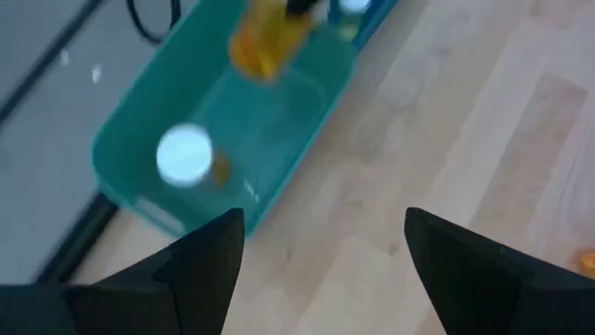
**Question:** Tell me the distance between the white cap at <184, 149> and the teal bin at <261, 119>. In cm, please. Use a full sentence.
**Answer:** Between the white cap at <184, 149> and the teal bin at <261, 119>, the distance is 9.7 cm.

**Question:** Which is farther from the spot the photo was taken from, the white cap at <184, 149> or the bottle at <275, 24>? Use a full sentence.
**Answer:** Of the white cap at <184, 149> and the bottle at <275, 24>, the more remote from the camera is the white cap.

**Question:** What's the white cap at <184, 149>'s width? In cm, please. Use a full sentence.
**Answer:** The physical width of the white cap at <184, 149> comes out to 4.4 cm.

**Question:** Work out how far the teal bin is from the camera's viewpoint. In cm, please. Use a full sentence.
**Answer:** From where the picture was taken, the teal bin is about 31.0 cm away.

